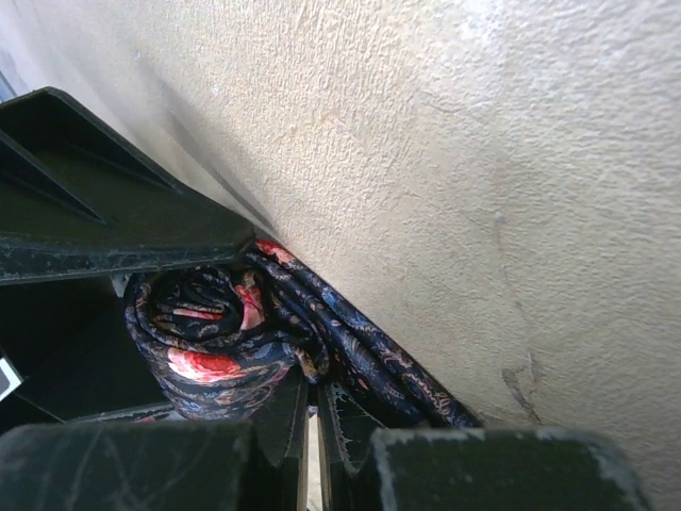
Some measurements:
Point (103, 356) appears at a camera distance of 6.9 inches.
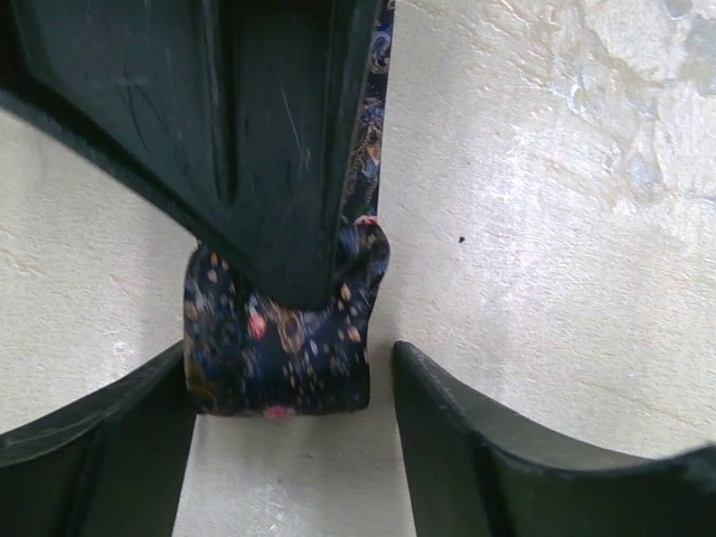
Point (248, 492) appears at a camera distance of 6.2 inches.
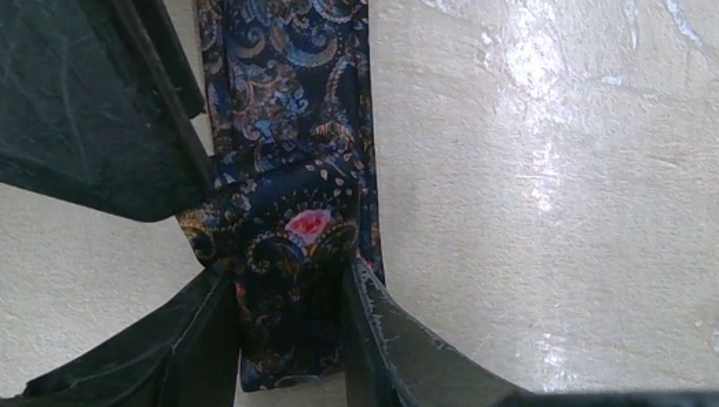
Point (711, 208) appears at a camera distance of 6.4 inches.
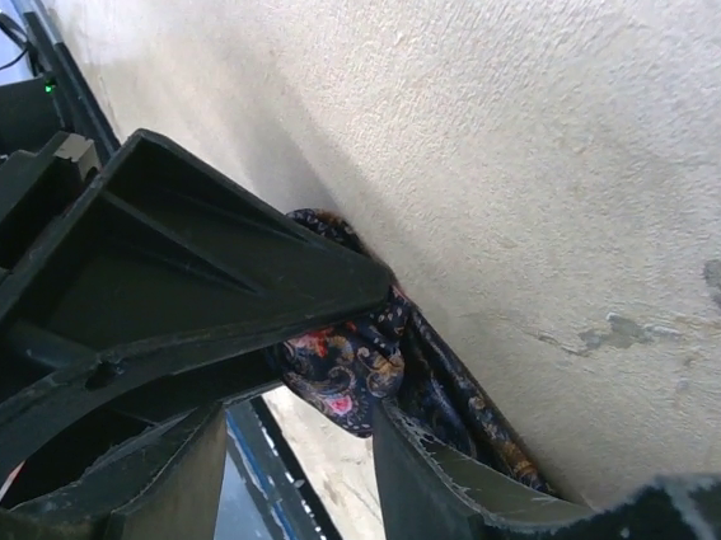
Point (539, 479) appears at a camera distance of 5.4 inches.
